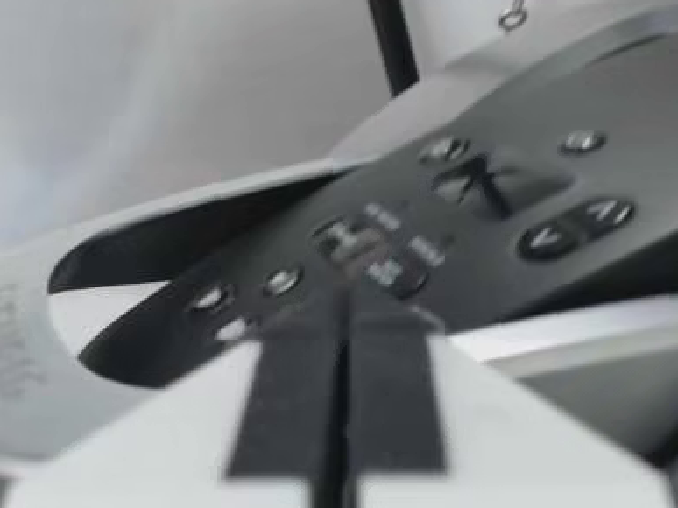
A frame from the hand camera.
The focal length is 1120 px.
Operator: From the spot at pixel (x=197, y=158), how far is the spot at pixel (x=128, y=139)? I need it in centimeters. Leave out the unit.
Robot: 5.4
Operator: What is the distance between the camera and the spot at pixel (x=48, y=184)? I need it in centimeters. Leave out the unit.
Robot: 89.1
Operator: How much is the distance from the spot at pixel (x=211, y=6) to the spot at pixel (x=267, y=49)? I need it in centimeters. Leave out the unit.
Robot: 5.0
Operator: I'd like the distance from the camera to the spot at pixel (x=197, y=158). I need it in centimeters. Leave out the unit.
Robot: 86.2
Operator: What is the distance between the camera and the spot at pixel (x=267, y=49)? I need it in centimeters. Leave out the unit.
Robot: 81.5
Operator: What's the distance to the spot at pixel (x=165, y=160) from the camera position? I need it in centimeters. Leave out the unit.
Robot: 86.5
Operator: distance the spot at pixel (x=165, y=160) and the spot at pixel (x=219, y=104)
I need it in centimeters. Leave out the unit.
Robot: 6.5
